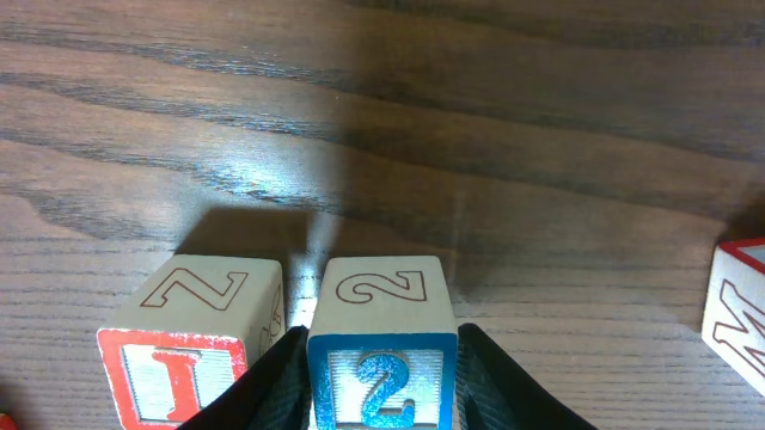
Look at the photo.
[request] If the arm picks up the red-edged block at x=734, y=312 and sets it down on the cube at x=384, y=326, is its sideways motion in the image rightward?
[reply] no
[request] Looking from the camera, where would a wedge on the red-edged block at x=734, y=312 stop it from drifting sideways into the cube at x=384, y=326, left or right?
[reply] left
